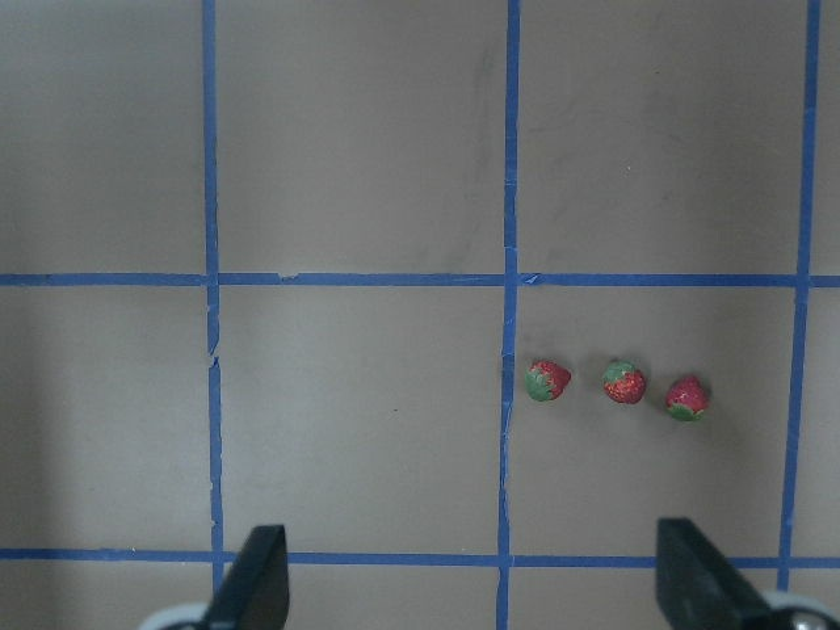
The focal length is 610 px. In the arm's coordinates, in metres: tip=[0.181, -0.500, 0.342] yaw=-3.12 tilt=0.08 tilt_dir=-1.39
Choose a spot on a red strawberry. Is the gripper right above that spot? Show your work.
Red strawberry: at (625, 383)
Spot straight below the gripper: (447, 377)
Error right in the picture ≈ 0.137 m
Error up in the picture ≈ -0.003 m
Picture right, in the arm's axes = (cos(yaw), sin(yaw)) = (cos(-3.12), sin(-3.12)) = (-1.000, -0.022)
Picture up, in the arm's axes = (-sin(yaw), cos(yaw)) = (0.022, -1.000)
Move = error right × picture right + error up × picture up = 0.137 × (-1.000, -0.022) + (-0.003) × (0.022, -1.000) = (-0.137, 0.000) m
Target = tip + move = (0.181, -0.500) + (-0.137, 0.000) = (0.044, -0.500) m
Distance to move = √((-0.137)² + 0.000²) = 0.137 m
Lined up (within 0.02 m)? 0.137 ≥ 0.02, so no
